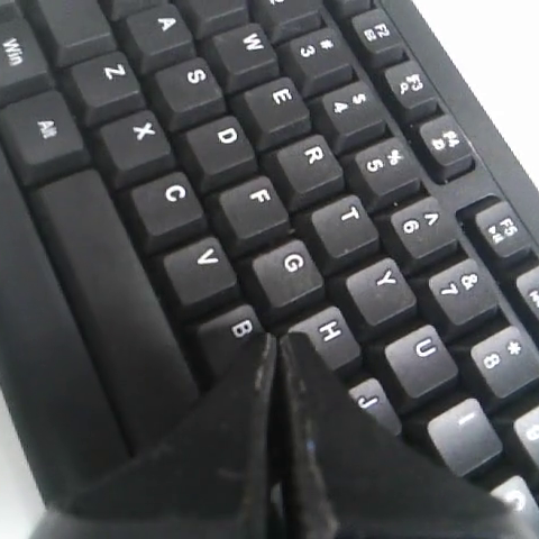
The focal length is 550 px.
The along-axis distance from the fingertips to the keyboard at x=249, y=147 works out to 43 millimeters.
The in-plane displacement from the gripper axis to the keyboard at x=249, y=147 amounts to 6 millimeters to the left and 47 millimeters up.
